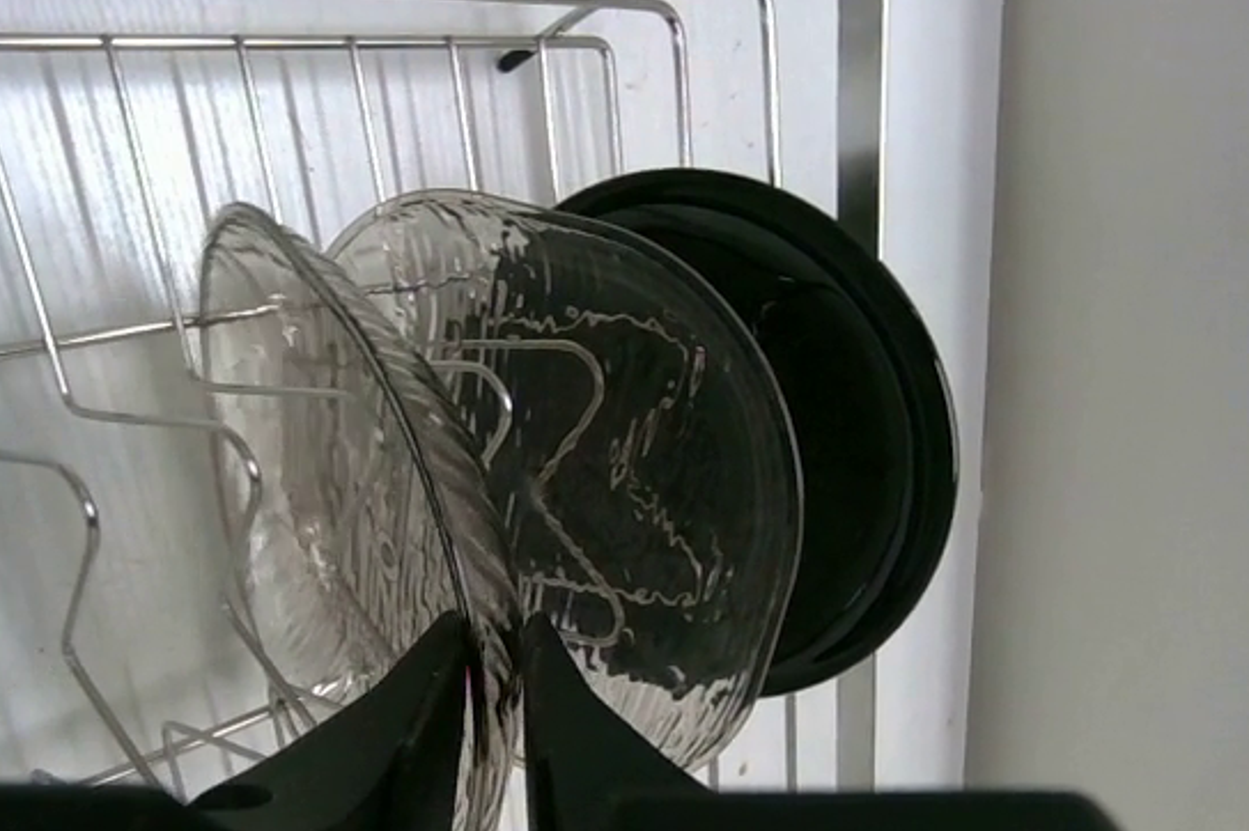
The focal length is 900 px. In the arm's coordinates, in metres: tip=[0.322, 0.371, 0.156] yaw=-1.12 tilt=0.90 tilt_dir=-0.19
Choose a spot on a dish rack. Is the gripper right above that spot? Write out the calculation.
Dish rack: pixel (21, 145)
Where the gripper would land: (219, 510)
Offset right in the picture: about -0.041 m
Offset up in the picture: about 0.092 m
Picture right, in the arm's axes = (cos(yaw), sin(yaw)) = (cos(-1.12), sin(-1.12)) = (0.436, -0.900)
Picture up, in the arm's axes = (-sin(yaw), cos(yaw)) = (0.900, 0.436)
Move = offset right * picture right + offset up * picture up = -0.041 * (0.436, -0.900) + 0.092 * (0.900, 0.436) = (0.065, 0.077) m
Goal = tip + move = (0.322, 0.371) + (0.065, 0.077) = (0.387, 0.448) m
Length of the move = sqrt(0.065^2 + 0.077^2) = 0.101 m
Lined up (within 0.02 m)? 0.101 >= 0.02, so no
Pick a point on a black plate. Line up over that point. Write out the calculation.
Black plate: pixel (839, 329)
Where the gripper would land: (219, 510)
Offset right in the picture: about 0.108 m
Offset up in the picture: about 0.050 m
Picture right, in the arm's axes = (cos(yaw), sin(yaw)) = (cos(-1.12), sin(-1.12)) = (0.436, -0.900)
Picture up, in the arm's axes = (-sin(yaw), cos(yaw)) = (0.900, 0.436)
Move = offset right * picture right + offset up * picture up = 0.108 * (0.436, -0.900) + 0.050 * (0.900, 0.436) = (0.092, -0.075) m
Goal = tip + move = (0.322, 0.371) + (0.092, -0.075) = (0.414, 0.296) m
Length of the move = sqrt(0.092^2 + (-0.075)^2) = 0.119 m
Lined up before moving (within 0.02 m)? 0.119 >= 0.02, so no
